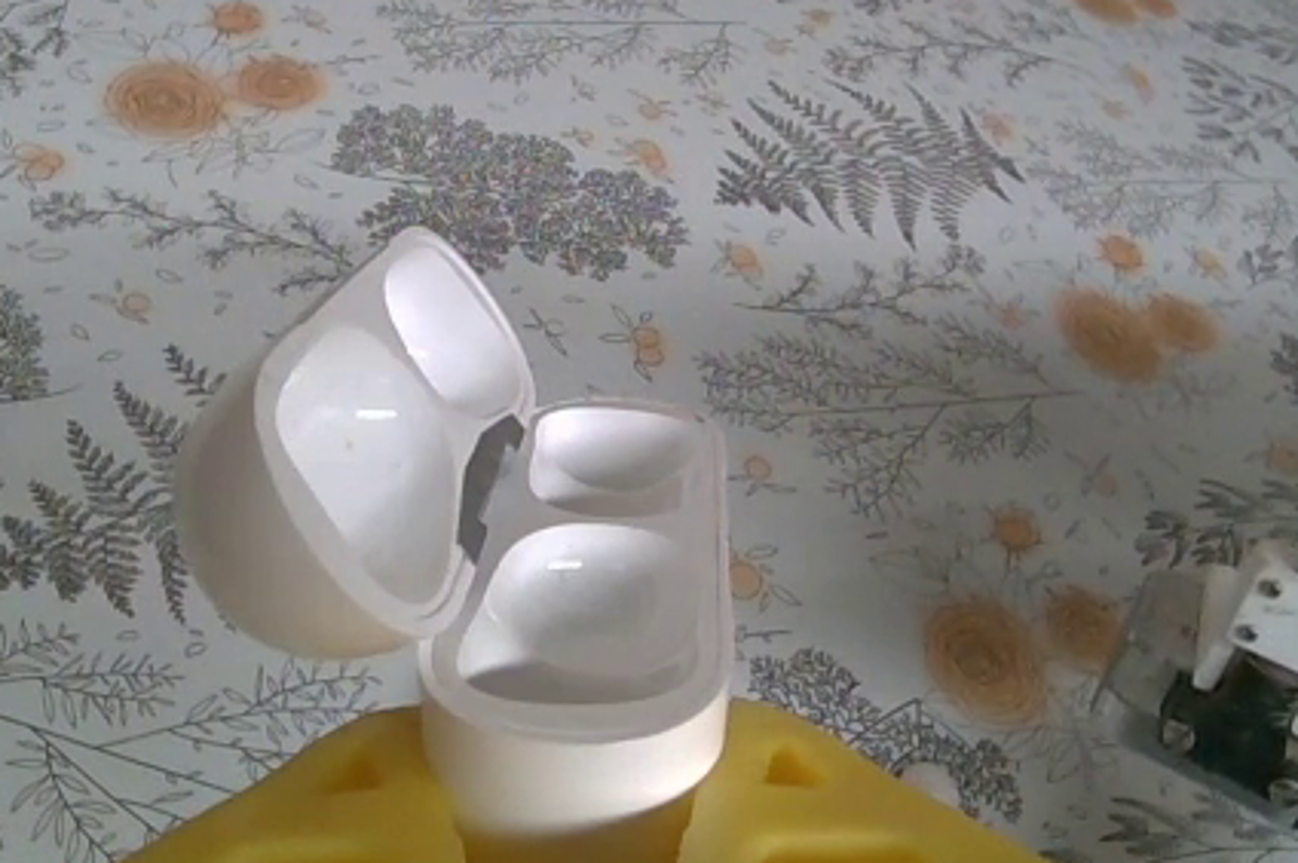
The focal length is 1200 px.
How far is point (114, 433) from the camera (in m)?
0.332
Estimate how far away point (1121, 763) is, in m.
0.347
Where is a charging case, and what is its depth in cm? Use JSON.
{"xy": [384, 497], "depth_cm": 8.5}
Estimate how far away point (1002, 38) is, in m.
0.595
